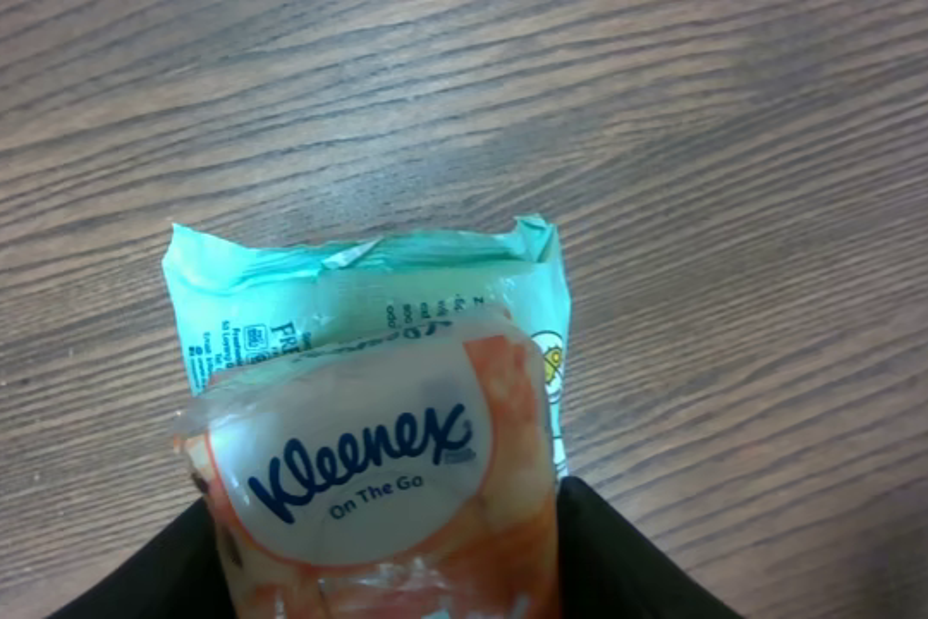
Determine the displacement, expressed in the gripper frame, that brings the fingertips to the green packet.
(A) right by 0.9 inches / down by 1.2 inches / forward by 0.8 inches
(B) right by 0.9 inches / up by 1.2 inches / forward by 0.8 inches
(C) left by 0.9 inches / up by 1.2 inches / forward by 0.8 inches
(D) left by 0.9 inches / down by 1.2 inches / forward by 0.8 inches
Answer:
C
